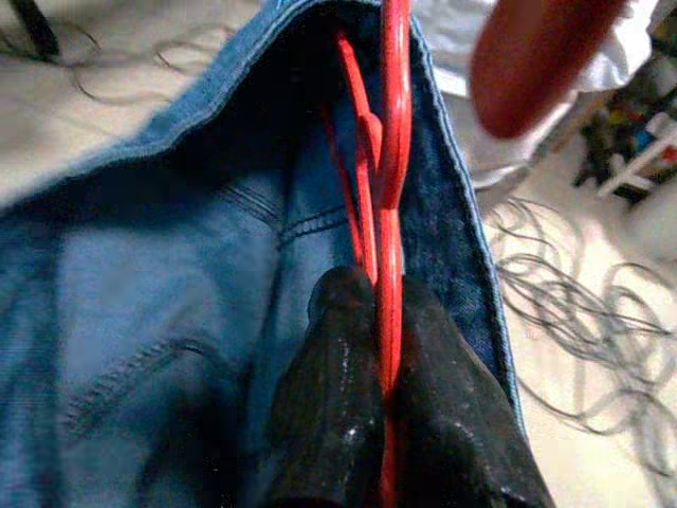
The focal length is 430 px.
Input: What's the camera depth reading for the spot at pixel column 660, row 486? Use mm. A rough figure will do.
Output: 805 mm
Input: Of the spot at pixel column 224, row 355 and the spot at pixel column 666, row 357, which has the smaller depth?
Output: The spot at pixel column 224, row 355
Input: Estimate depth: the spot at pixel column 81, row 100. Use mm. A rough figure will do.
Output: 925 mm
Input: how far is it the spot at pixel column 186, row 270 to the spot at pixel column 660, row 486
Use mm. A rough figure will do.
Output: 1016 mm
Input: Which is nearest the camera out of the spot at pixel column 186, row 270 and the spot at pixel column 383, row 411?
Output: The spot at pixel column 383, row 411
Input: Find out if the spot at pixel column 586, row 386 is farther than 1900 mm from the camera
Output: No
